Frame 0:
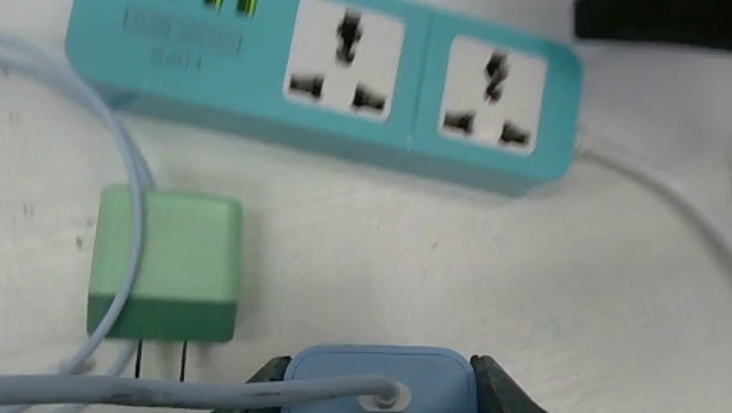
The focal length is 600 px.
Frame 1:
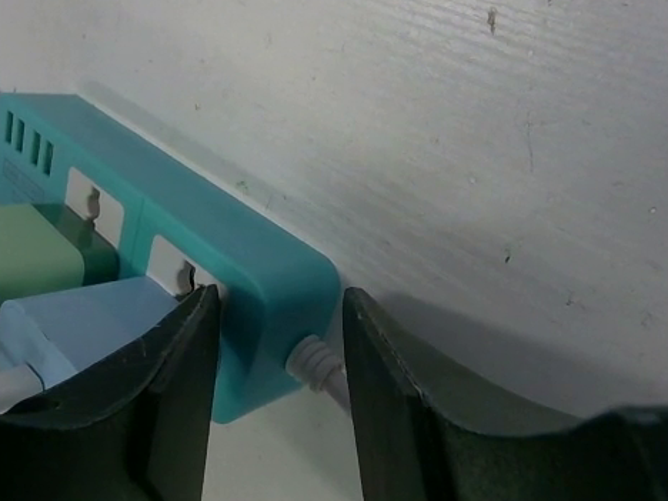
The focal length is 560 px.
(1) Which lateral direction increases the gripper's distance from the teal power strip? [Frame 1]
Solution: Right.
